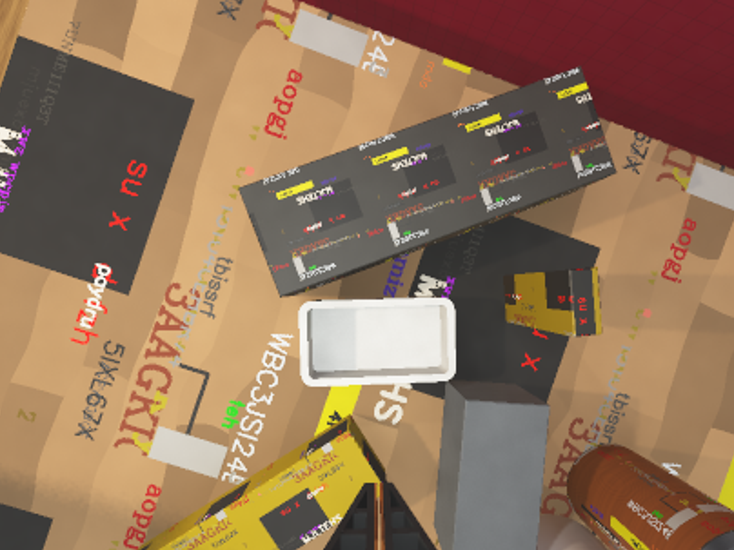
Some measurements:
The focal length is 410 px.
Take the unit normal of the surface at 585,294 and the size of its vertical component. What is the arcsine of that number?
90°

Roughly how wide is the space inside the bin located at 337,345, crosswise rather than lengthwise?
0.048 m

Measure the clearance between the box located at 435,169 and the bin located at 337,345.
0.008 m

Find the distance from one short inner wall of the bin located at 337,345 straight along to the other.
0.095 m

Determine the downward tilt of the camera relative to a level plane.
88°

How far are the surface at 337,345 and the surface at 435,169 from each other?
0.141 m

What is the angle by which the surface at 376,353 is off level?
0°

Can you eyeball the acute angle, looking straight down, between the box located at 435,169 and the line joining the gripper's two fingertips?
20°

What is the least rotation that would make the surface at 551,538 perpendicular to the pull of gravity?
90°

